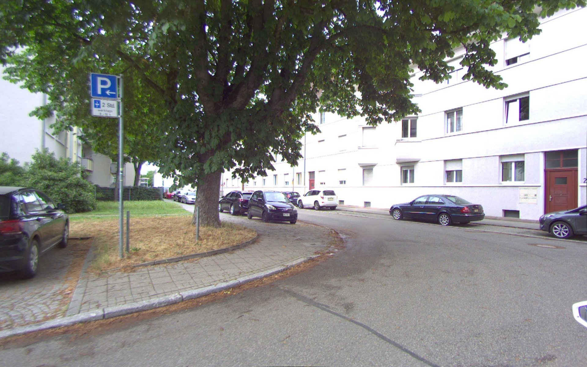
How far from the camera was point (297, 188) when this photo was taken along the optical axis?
3458 cm

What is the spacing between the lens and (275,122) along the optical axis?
780 centimetres

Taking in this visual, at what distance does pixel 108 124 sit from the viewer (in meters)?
10.2

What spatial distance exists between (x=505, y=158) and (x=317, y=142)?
1801 centimetres

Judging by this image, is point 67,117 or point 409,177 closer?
point 67,117

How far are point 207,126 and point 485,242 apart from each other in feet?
28.1

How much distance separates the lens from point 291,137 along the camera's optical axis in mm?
12192

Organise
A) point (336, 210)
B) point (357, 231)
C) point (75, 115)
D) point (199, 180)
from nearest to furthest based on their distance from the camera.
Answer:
point (199, 180)
point (75, 115)
point (357, 231)
point (336, 210)

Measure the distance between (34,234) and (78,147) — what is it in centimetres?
3479

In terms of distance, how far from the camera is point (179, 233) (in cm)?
717

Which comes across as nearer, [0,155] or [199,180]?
[199,180]

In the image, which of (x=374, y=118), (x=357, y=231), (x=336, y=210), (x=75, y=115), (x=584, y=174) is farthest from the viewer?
(x=336, y=210)

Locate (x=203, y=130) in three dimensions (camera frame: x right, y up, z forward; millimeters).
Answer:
(-2508, 1455, 8191)

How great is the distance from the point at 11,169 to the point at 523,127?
25311 millimetres

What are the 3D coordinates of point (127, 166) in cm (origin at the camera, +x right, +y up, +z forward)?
(-2677, 299, 4791)

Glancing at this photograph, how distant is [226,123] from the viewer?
7.86 meters

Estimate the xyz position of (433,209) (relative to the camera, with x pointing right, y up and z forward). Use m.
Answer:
(6.85, -1.15, 14.97)

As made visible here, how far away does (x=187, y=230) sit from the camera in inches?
302

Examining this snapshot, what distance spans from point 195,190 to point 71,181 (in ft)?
35.7

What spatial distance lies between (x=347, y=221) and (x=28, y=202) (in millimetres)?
11551

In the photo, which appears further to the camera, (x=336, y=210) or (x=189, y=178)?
(x=336, y=210)

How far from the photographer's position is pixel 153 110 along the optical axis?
38.8 ft

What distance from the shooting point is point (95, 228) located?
27.7 ft
